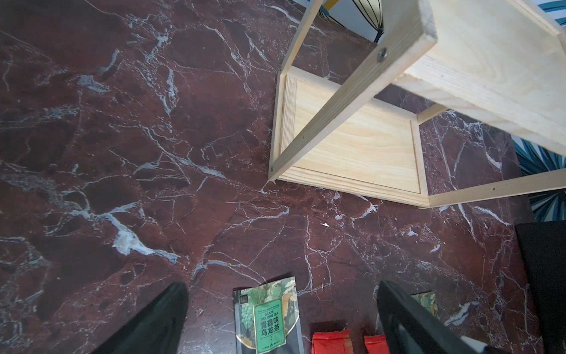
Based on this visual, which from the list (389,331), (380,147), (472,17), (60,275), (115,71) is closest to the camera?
(389,331)

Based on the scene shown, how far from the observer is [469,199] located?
1.029 ft

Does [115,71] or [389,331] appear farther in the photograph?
[115,71]

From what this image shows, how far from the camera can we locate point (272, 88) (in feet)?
1.10

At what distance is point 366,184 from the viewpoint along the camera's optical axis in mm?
325

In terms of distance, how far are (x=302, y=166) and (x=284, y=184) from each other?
36mm

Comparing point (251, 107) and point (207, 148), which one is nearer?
point (207, 148)

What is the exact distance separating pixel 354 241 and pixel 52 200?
1.223 feet

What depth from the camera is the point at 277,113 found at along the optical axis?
0.999ft

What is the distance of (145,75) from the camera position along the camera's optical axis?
26.6cm

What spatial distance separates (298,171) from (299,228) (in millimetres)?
77

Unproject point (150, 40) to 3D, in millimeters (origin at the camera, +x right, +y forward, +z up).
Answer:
(-186, 279, 178)

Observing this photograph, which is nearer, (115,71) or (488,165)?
(115,71)

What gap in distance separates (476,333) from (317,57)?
21.93 inches

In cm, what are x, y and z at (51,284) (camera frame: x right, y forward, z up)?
(-21.7, 18.8, -9.5)

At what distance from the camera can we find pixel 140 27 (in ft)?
0.92

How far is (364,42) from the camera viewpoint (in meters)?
0.46

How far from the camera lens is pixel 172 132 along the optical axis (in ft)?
0.85

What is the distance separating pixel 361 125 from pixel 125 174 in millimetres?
356

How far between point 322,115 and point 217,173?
166 mm

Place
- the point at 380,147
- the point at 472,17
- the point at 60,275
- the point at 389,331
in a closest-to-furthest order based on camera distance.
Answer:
the point at 389,331, the point at 472,17, the point at 60,275, the point at 380,147

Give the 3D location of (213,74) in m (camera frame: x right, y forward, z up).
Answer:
(-0.104, 0.301, 0.144)

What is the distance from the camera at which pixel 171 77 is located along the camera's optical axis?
277mm
